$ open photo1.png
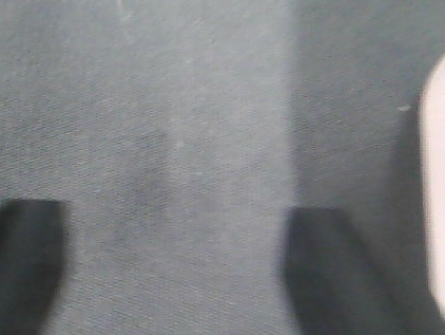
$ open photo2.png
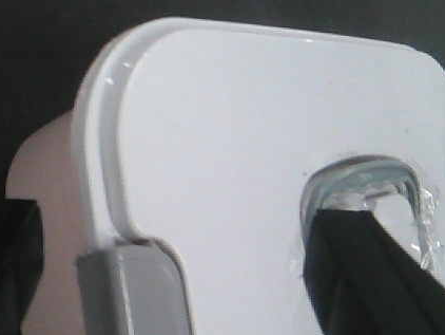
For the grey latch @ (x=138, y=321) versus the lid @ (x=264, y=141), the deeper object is the lid.
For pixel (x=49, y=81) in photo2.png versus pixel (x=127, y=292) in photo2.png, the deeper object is pixel (x=49, y=81) in photo2.png.
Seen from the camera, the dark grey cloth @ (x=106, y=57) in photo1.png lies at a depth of 278 millimeters.
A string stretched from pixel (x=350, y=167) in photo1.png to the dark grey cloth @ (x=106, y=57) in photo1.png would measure 143 millimeters.
